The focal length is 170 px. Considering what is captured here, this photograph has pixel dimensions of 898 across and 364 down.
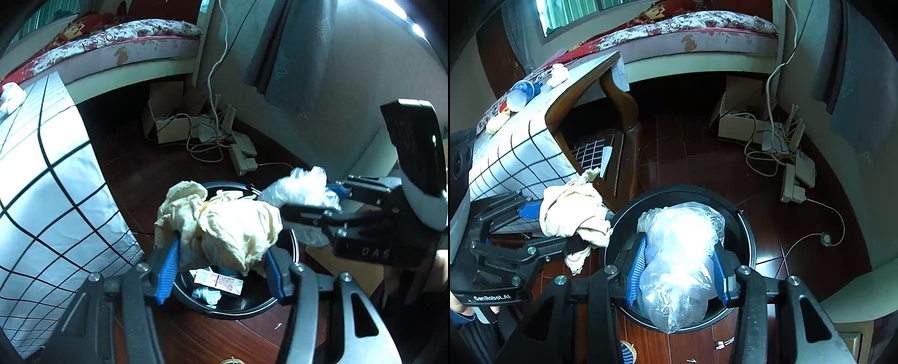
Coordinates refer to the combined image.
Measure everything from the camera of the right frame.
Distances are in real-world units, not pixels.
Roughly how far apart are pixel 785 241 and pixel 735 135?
1.478 feet

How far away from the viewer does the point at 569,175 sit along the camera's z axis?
0.669 feet

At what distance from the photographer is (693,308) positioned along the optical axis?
0.251ft

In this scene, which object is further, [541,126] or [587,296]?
[541,126]

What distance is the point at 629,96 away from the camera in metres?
0.580

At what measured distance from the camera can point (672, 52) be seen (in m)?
0.512

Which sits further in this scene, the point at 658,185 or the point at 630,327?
the point at 658,185

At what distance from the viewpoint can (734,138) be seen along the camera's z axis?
0.660 m

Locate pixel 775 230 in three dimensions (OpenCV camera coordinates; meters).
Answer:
(0.310, 0.114, 0.455)

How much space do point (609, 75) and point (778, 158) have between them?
696mm

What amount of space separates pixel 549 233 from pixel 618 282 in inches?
2.97

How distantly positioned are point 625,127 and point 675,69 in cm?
33.4

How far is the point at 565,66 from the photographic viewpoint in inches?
18.16

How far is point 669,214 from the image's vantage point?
0.110 m

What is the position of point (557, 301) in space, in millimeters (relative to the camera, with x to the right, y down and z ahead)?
(-49, 45, 49)

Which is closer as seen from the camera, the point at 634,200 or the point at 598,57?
the point at 634,200

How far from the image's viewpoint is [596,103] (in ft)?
2.068
